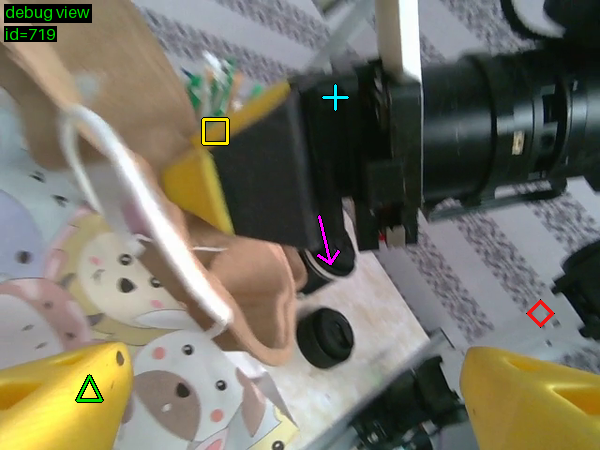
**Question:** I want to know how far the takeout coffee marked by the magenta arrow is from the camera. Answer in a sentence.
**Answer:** The estimated depth of the takeout coffee marked by the magenta arrow from the camera is 20.6 in.

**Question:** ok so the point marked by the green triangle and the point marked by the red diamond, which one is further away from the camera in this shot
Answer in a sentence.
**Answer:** Between the point marked by the green triangle and the point marked by the red diamond, the object deeper in the scene is the point marked by the red diamond.

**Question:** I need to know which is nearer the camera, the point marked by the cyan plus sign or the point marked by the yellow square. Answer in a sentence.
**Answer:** The nearer to the camera, of the point marked by the cyan plus sign and the point marked by the yellow square, is the point marked by the cyan plus sign.

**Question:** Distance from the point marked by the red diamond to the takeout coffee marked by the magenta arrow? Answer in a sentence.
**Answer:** Measured point to point, the takeout coffee marked by the magenta arrow and the point marked by the red diamond are 10.0 in apart.

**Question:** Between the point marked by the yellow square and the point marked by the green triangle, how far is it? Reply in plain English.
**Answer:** Straight-line distance, the point marked by the green triangle to the point marked by the yellow square: 5.1 in.

